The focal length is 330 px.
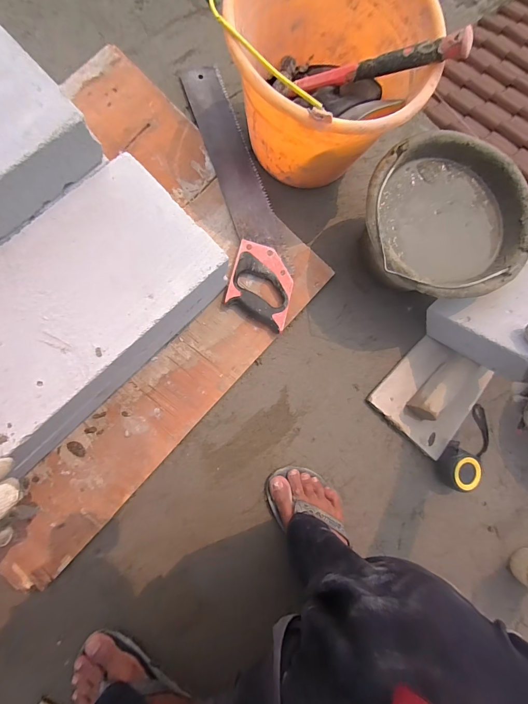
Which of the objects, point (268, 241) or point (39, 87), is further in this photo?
point (268, 241)

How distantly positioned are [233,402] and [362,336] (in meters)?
0.273

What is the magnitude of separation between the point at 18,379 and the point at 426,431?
25.33 inches

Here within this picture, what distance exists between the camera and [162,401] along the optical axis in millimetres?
558

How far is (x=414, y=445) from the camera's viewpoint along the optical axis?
60.4cm

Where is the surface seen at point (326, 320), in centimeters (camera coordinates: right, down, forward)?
(11.9, -6.0, 61.8)

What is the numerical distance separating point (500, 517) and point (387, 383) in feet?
1.084

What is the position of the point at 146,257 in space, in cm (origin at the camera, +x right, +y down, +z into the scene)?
(-15.5, -12.4, 42.9)

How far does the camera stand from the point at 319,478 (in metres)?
0.576

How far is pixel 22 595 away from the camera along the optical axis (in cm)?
50.4

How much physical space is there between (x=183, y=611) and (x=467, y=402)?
619mm

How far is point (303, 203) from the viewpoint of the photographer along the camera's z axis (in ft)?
2.038

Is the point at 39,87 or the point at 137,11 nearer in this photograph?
the point at 39,87

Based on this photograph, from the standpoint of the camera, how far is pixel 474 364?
22.21 inches

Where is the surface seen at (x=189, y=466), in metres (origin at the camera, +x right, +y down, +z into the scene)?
(-0.129, 0.199, 0.565)

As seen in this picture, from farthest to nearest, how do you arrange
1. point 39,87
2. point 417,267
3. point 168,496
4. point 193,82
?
point 193,82 > point 168,496 > point 417,267 > point 39,87

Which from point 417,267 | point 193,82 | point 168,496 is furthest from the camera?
point 193,82

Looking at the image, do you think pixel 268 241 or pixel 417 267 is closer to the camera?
pixel 417 267

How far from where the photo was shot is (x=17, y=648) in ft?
1.638

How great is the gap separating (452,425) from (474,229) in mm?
342

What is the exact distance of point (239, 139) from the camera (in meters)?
0.606

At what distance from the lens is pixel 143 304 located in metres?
0.426

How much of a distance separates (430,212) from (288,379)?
1.160 feet
